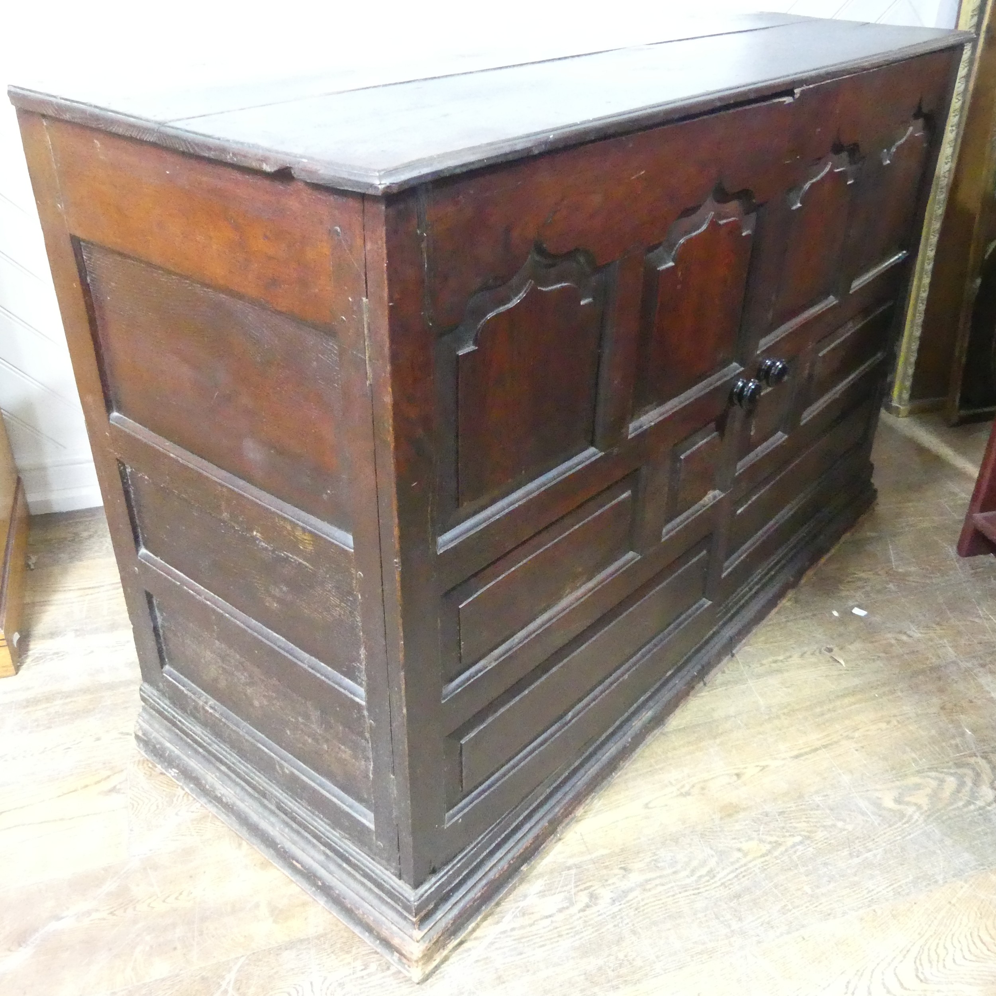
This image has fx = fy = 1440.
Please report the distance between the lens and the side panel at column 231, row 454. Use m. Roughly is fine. 1.82 m.
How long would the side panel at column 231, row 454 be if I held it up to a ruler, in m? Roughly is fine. 0.96 m.
